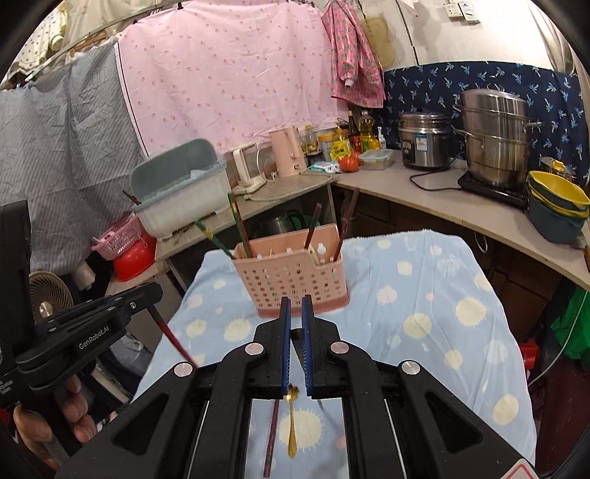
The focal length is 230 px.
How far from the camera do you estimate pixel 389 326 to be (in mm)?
351

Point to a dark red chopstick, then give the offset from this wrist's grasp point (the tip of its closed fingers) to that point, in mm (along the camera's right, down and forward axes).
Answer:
(271, 439), offset (-36, 229, 105)

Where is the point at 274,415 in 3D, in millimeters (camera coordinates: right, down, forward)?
(-32, 246, 269)

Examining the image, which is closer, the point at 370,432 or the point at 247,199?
the point at 370,432

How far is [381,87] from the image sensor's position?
39.70 inches

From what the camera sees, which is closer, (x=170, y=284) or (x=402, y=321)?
(x=402, y=321)

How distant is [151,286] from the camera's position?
0.165m

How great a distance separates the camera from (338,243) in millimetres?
393

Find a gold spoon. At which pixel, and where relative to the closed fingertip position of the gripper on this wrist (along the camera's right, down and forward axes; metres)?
(292,424), offset (-0.007, 0.212, 0.123)

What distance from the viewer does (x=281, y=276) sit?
1.256 ft

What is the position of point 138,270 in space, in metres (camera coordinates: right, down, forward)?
(-0.658, 0.094, 0.787)

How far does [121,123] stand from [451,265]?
1.290 meters

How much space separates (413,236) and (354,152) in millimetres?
738

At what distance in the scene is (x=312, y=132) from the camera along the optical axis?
1.215 meters

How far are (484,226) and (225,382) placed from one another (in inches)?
26.03

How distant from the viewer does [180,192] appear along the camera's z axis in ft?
2.429

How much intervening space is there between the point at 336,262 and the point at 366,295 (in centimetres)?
11.2

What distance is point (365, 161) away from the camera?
977 mm

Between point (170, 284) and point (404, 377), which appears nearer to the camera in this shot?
point (404, 377)
